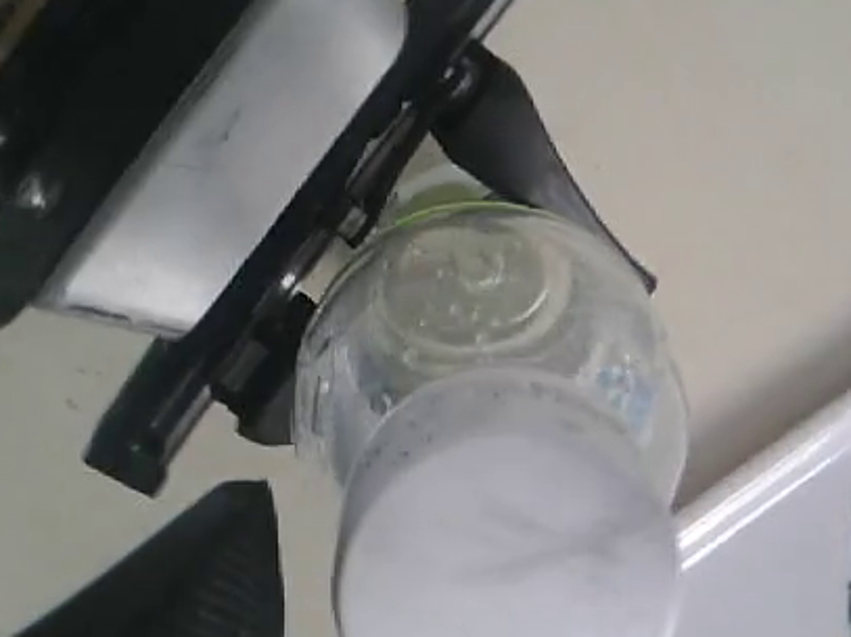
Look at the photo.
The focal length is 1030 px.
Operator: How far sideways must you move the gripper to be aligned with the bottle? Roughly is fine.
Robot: Left 8 millimetres
